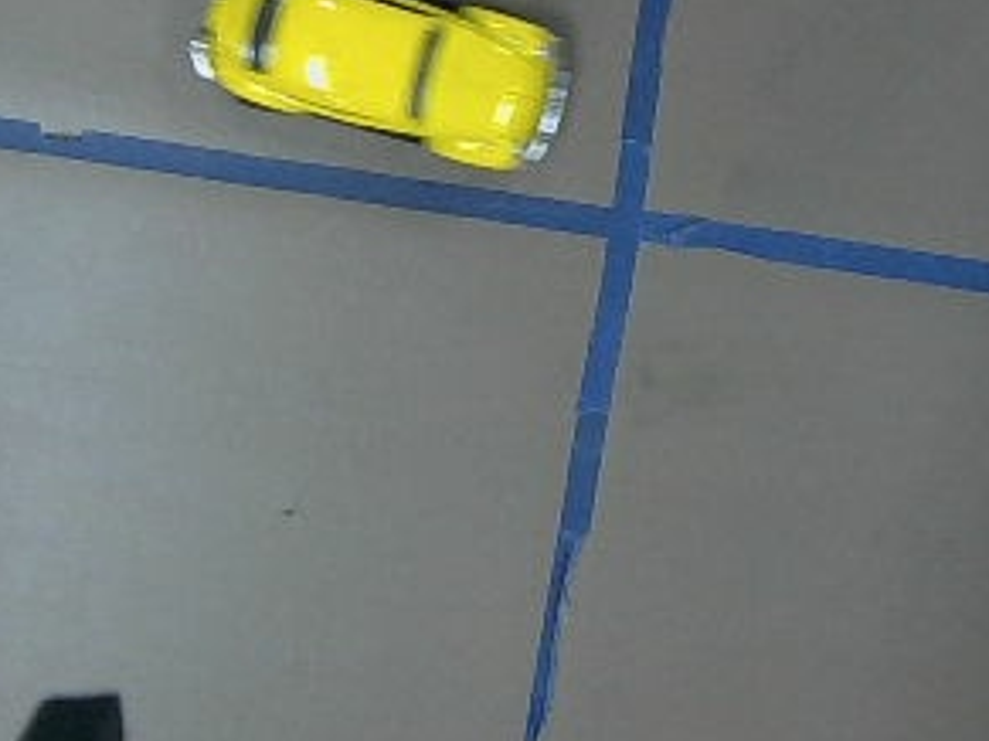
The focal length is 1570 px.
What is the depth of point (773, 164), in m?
0.506
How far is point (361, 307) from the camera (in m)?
0.513
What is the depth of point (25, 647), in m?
0.523
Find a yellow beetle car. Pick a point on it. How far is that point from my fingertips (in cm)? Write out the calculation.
Where the fingertips would meet: at (599, 730), depth ≈ 16.0 cm
Yellow beetle car: at (304, 39), depth ≈ 47.7 cm
Ahead = object depth - fingertip depth = 47.7 - 16.0 = 31.7 cm
Right of the fingertips ≈ -6.8 cm
Down from the fingertips ≈ -9.0 cm
Distance = sqrt(ahead^2 + right^2 + down^2) = sqrt(31.7^2 + (-6.8)^2 + (-9.0)^2) = 33.6 cm
